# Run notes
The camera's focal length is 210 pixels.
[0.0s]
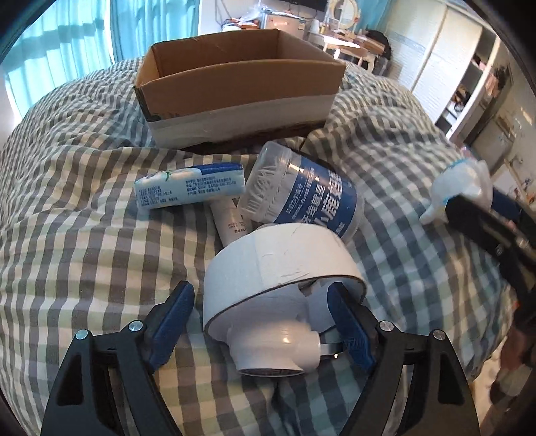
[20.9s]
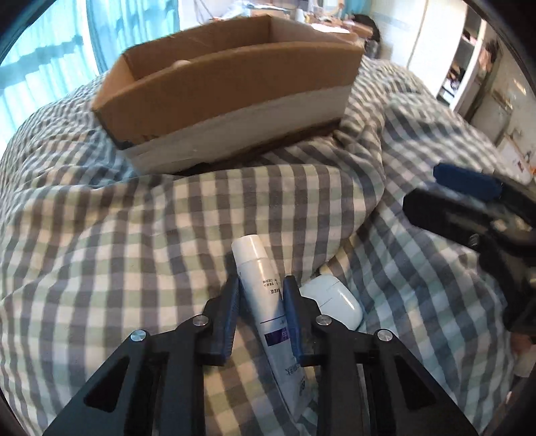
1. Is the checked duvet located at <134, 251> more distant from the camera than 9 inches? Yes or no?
No.
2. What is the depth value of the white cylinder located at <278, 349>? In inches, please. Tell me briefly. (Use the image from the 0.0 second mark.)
Roughly 3.1 inches.
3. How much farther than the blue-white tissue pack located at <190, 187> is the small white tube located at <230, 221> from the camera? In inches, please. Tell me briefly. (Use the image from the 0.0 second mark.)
Approximately 1.5 inches.
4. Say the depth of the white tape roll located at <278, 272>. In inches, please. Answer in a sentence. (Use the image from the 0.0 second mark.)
It's 2.9 inches away.
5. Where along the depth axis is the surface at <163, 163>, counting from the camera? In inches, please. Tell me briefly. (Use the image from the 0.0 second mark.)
Maybe 7.1 inches.
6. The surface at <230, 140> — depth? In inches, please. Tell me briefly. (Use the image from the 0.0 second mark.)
8.2 inches or so.
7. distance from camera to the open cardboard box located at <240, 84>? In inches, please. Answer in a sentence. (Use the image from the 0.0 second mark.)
I'd say 5.9 inches.
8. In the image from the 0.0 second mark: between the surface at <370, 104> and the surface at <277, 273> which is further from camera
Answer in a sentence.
The surface at <370, 104> is more distant.
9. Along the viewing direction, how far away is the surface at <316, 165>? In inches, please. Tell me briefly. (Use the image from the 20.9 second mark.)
About 5.8 inches.
